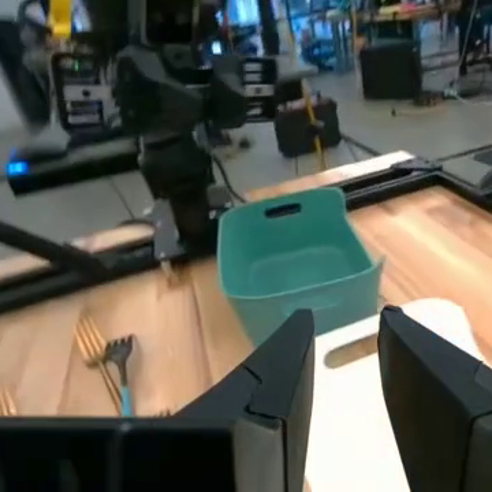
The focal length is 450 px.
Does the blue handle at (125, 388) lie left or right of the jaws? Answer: left
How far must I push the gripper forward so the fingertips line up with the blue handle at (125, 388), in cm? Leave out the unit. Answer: 22.4
